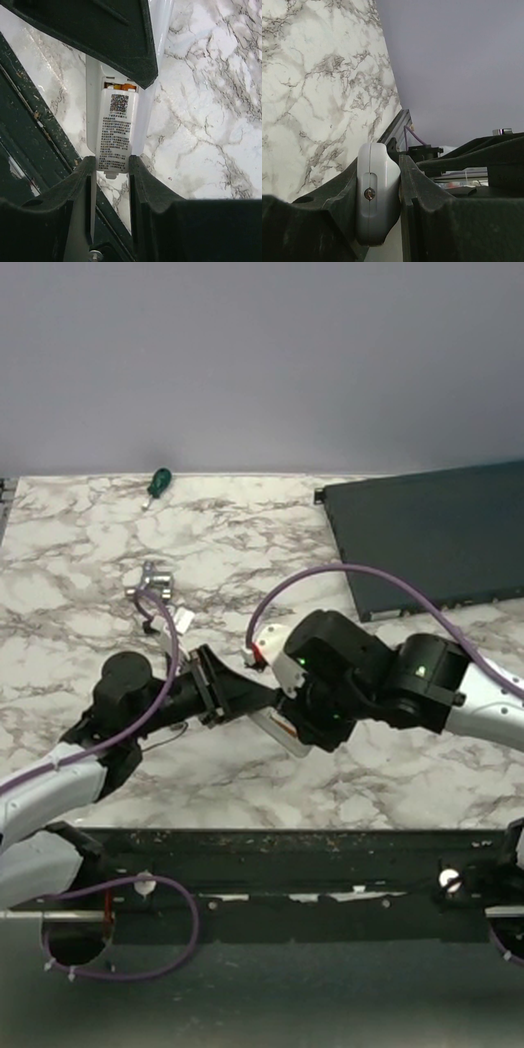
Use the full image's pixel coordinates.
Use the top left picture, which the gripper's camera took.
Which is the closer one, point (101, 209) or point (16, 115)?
point (16, 115)

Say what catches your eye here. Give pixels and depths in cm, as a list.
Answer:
- remote (117, 131): 13.7 cm
- battery (122, 86): 13.4 cm

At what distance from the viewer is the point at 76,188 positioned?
87 mm

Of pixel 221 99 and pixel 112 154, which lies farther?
pixel 221 99

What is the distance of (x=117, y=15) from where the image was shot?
102 mm

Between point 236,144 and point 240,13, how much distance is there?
7.22 inches

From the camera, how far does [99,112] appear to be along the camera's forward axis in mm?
136

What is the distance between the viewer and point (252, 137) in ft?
1.10

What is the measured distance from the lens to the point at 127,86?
5.26 inches

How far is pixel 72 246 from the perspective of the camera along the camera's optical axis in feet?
0.22

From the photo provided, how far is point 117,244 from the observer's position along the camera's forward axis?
382 millimetres

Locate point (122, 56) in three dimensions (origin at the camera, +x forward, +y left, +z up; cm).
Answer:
(11.5, 0.5, 4.0)

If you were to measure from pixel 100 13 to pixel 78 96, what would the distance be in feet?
0.69

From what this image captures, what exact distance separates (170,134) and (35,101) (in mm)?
205

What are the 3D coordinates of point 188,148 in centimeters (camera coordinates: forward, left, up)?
(33.4, -8.9, -2.7)

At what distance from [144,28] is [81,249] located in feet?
0.34

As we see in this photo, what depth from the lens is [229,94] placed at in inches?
12.36

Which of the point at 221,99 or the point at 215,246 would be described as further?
the point at 221,99
